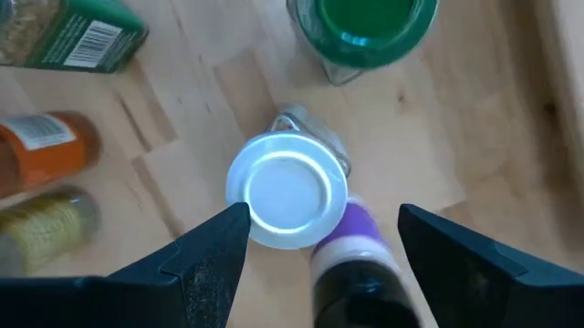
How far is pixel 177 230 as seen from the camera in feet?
0.763

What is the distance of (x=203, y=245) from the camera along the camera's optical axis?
0.071 meters

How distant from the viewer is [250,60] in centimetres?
19.8

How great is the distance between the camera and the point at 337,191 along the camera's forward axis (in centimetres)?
10.7

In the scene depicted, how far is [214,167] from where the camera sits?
0.218m

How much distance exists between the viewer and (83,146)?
0.656 feet

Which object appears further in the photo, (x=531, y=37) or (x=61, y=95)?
(x=61, y=95)

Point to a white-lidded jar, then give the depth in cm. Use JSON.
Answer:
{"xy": [287, 190], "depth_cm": 10.7}

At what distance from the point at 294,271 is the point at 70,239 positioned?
0.163 meters

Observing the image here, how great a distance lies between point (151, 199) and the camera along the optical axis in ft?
0.742

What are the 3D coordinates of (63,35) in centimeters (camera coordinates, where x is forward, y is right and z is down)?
(13.6, -10.9, -6.0)

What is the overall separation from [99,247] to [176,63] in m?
0.163

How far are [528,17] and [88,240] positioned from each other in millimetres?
355

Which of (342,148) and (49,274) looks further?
(49,274)

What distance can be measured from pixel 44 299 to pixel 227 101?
181 millimetres

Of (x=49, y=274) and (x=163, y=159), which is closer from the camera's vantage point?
(x=163, y=159)

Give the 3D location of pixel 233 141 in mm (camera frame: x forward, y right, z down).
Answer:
(213, -46, -17)

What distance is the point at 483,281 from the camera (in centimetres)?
6.5
